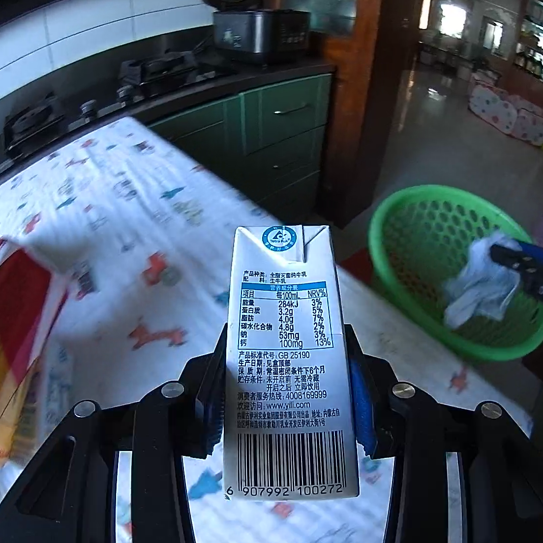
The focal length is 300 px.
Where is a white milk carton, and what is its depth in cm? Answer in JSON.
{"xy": [290, 445], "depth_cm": 7.7}
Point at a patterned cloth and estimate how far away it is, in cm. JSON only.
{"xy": [142, 225], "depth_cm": 30.5}
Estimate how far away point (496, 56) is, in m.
3.200
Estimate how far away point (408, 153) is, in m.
2.031
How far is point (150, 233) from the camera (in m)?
0.297
